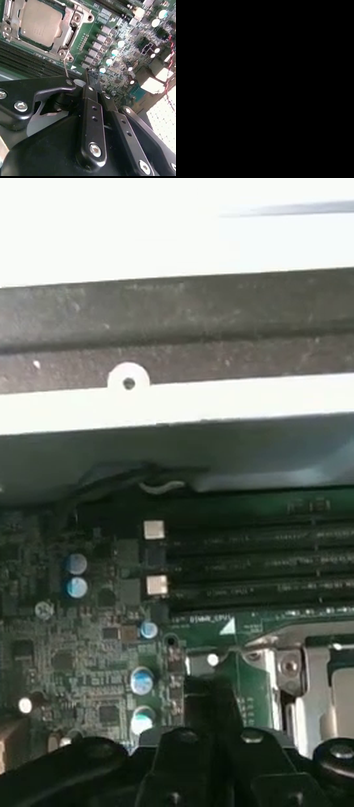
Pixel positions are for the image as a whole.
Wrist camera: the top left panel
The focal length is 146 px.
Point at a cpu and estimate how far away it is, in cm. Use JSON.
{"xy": [40, 22], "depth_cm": 15.9}
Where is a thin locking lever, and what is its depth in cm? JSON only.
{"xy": [65, 69], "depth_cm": 19.8}
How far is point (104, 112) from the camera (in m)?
0.11
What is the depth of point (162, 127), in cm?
15.8
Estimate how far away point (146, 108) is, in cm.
19.2
